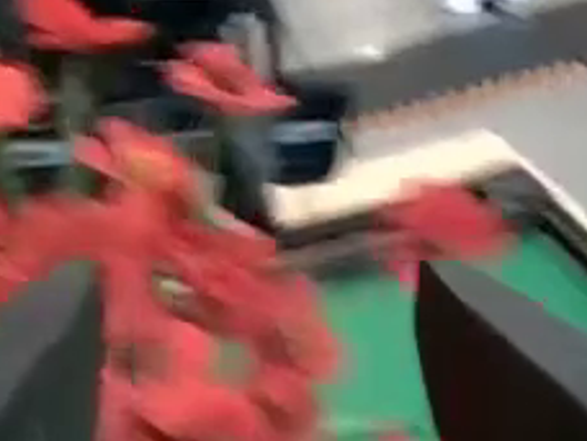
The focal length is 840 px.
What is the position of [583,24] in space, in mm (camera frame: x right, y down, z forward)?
(1105, -762, 3332)

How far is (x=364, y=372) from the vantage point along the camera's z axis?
63.5 centimetres

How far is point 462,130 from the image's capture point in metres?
2.772

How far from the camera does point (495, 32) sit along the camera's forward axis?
11.123 ft

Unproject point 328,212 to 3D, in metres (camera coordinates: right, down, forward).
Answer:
(0.030, -0.008, 0.790)

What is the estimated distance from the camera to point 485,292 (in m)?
0.097

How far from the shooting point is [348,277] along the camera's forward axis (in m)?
0.727

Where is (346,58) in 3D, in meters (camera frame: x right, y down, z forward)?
(0.203, -0.655, 3.371)

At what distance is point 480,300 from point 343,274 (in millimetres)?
637

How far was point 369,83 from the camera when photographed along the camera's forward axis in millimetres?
3129

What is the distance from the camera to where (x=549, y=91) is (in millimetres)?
2916

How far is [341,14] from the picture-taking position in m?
3.804

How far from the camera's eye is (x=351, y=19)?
3.720 meters
